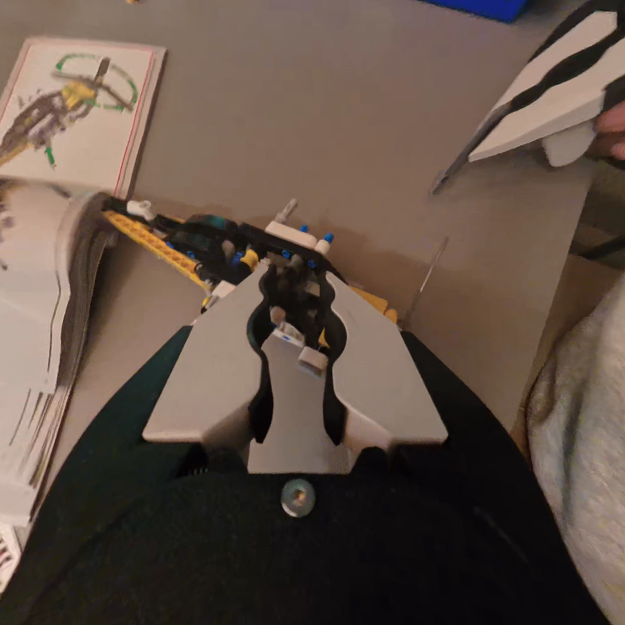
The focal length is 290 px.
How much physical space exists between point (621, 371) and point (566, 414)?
4.5 cm

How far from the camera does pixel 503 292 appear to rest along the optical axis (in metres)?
0.214

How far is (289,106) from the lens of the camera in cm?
24.1

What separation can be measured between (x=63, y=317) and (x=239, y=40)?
28.2cm

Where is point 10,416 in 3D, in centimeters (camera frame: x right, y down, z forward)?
(-18.9, 6.4, 17.4)

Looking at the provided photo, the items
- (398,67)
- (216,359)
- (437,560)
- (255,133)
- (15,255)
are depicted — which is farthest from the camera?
(398,67)

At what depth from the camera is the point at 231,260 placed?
15.6 cm

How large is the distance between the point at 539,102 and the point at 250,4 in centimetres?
27.6

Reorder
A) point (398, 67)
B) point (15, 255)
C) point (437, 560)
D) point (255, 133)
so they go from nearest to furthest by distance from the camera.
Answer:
point (437, 560) → point (15, 255) → point (255, 133) → point (398, 67)

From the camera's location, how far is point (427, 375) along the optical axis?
81mm

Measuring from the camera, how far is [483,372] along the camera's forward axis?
20.1cm

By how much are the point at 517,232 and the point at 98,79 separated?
373 millimetres

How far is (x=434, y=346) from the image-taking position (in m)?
0.203

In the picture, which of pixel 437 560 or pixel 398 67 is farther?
pixel 398 67

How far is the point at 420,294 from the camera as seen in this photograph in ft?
0.691

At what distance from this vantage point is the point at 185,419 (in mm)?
67

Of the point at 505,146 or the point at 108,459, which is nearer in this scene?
the point at 108,459

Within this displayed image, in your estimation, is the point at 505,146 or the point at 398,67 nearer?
the point at 505,146

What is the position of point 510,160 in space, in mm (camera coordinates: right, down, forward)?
(164, -127, 239)

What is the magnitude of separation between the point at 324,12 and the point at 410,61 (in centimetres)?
9.8

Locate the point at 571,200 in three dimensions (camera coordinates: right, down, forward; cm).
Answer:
(20.6, -9.0, 23.3)

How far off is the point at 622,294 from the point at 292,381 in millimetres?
205

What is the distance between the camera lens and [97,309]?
196 millimetres
